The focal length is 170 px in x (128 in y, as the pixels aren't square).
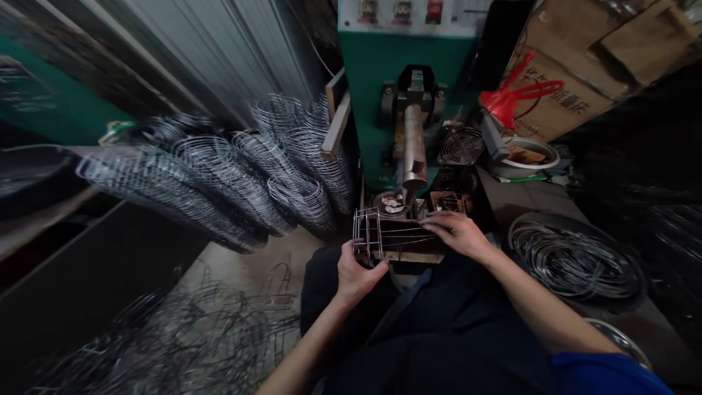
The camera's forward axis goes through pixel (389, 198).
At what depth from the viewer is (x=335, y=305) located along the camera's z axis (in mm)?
288

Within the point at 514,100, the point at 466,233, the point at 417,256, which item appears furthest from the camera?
the point at 417,256

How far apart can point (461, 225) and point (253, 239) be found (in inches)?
43.63

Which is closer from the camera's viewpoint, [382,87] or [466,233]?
[466,233]

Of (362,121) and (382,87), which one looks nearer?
(382,87)

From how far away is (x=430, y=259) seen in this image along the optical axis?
83.2cm

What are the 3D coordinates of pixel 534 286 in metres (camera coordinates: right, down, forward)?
(0.226, 0.182, 0.267)

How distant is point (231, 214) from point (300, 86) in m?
0.976

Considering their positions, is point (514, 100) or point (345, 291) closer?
point (345, 291)

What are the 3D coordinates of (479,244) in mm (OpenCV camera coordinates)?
(151, 104, 288)

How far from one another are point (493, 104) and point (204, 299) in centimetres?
142.2

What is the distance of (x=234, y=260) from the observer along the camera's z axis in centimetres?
94.2

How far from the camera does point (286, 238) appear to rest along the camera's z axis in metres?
1.030

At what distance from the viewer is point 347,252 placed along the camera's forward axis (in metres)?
0.329

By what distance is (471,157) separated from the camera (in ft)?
1.910

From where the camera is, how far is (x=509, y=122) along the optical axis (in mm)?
520

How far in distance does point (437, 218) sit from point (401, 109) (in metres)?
0.364

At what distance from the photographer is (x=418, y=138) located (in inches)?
13.20

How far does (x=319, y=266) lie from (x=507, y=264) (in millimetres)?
399

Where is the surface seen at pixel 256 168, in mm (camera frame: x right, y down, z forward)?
(-477, -137, 614)

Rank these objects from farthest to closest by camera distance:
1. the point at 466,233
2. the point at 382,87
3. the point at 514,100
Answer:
1. the point at 514,100
2. the point at 382,87
3. the point at 466,233

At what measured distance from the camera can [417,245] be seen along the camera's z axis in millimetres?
1050

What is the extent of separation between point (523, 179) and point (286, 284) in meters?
1.424
